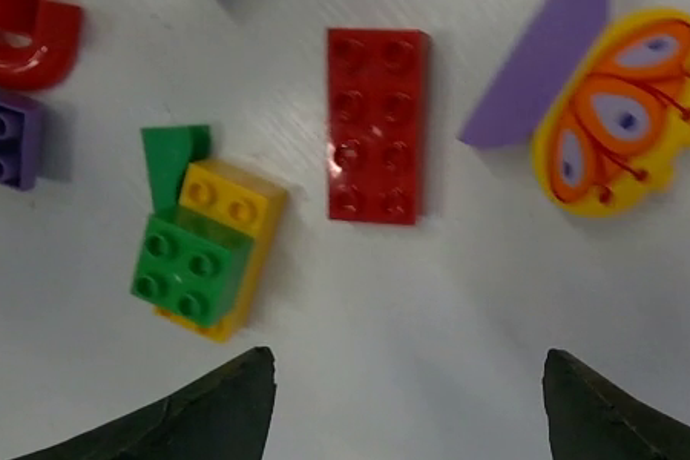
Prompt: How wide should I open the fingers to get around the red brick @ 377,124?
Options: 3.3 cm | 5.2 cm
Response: 3.3 cm

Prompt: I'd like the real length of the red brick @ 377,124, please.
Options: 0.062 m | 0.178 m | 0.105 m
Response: 0.062 m

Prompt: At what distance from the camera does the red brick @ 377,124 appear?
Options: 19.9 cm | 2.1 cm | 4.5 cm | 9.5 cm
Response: 19.9 cm

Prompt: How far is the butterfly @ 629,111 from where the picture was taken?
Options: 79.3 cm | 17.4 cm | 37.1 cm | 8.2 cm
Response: 17.4 cm

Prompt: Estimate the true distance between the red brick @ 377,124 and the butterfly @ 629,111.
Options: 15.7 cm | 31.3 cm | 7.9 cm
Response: 7.9 cm

